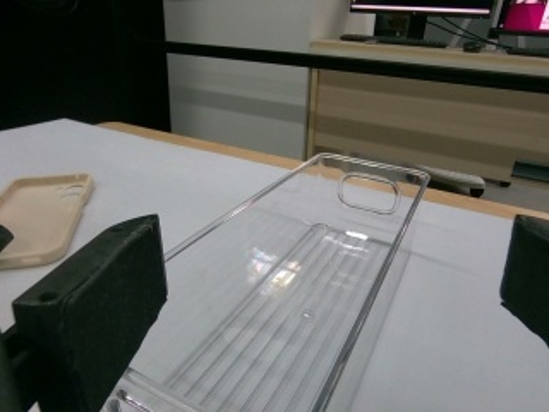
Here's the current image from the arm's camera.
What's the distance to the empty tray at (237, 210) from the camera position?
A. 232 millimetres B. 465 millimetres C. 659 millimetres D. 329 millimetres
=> A.
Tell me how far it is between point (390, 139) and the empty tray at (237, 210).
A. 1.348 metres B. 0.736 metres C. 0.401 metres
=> A.
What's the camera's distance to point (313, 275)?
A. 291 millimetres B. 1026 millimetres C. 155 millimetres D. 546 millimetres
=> A.
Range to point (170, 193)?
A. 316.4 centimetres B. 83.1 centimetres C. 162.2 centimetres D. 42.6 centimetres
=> D.
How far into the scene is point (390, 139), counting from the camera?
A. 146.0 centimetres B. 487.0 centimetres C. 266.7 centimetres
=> A.
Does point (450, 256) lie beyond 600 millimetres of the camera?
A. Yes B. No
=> B.
